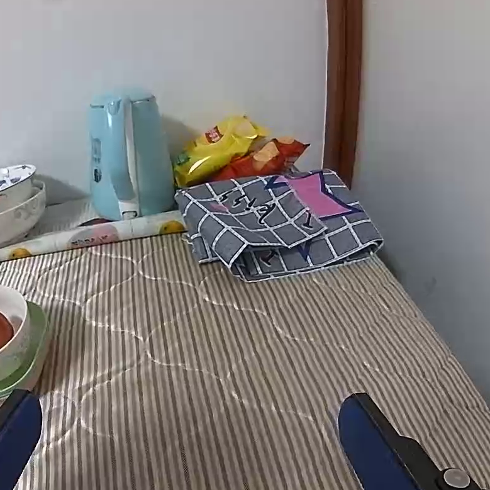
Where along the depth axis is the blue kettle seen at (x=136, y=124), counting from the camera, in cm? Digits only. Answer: 54.6
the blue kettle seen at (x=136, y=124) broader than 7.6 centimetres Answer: yep
